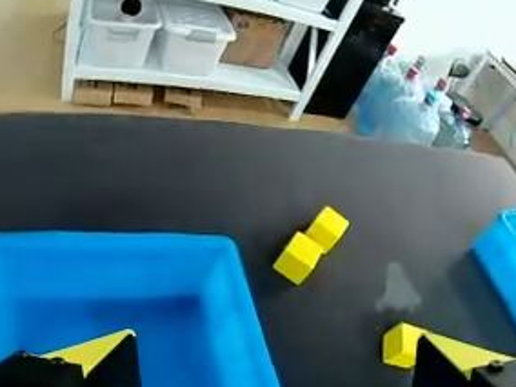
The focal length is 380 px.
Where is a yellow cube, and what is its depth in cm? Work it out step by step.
Position in the image: (300, 255)
Edge pixels: (286, 275), (312, 240)
Size in the image = √((312 − 286)² + (275 − 240)²) = 44 px
True size ≈ 3.9 cm
Distance = focal length × true size / size in the image = 380 × 3.9 / 44 = 33.7 cm
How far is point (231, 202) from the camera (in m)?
0.38
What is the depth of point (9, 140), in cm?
31.7
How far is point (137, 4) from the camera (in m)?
1.18
